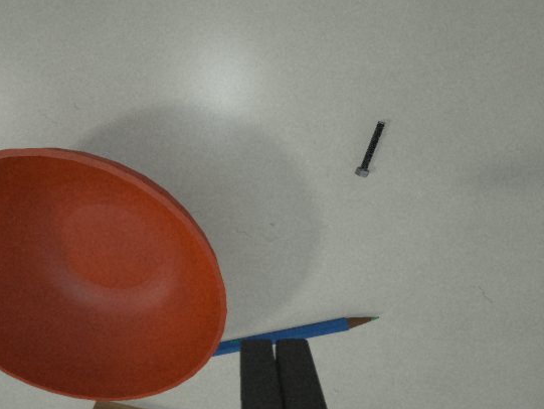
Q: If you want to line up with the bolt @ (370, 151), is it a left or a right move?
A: right
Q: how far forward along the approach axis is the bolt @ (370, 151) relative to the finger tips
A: ~0.102 metres
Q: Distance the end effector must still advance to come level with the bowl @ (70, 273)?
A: ~0.119 metres
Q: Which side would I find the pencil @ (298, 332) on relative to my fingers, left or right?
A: right
